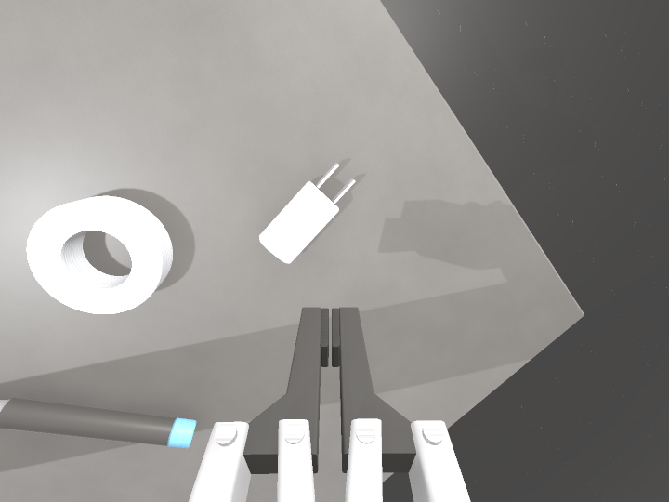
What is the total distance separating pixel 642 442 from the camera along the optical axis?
178.1 centimetres

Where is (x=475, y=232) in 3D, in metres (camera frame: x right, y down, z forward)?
(0.096, -0.012, 0.215)

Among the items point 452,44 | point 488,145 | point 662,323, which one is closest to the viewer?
point 452,44

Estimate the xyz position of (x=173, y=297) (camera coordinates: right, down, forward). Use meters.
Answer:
(-0.098, 0.029, 0.193)

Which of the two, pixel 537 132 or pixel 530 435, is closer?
pixel 537 132

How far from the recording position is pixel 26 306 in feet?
0.59

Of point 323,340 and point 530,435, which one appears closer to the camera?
point 323,340

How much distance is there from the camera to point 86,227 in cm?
15.5

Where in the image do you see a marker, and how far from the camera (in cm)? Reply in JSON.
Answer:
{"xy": [95, 423], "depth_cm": 19.3}

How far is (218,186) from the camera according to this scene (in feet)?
0.58

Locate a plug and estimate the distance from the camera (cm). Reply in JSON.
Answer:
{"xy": [301, 219], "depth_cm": 17.2}

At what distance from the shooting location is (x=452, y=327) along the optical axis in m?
0.24

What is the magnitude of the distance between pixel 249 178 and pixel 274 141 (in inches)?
0.97

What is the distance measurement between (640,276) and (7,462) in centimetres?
197.0

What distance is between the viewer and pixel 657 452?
1.83 metres

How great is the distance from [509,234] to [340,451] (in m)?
0.21

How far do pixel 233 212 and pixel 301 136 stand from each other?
0.191 ft

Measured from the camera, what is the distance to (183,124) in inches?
6.53

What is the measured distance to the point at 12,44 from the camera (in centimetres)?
14.4
